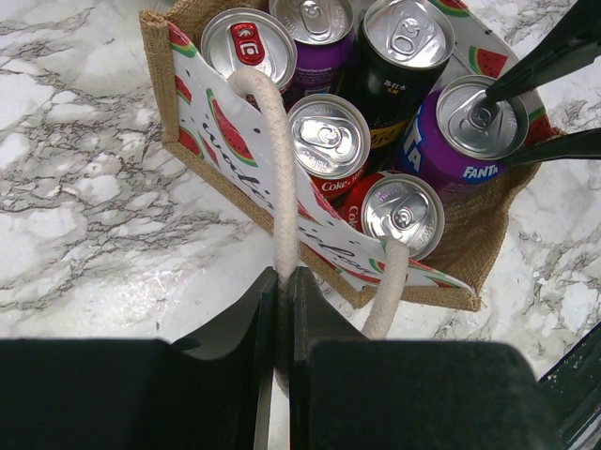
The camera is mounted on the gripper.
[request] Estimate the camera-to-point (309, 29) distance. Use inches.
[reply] roughly 8.9 inches
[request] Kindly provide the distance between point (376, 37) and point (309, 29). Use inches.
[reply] roughly 1.8 inches
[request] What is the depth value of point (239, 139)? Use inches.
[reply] roughly 7.9 inches
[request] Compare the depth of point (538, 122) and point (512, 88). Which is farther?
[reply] point (538, 122)
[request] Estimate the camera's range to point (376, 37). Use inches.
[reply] roughly 7.9 inches
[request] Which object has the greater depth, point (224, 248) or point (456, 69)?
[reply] point (224, 248)
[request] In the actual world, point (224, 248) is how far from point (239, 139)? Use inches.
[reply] roughly 5.1 inches
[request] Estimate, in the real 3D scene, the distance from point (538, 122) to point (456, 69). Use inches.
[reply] roughly 2.4 inches
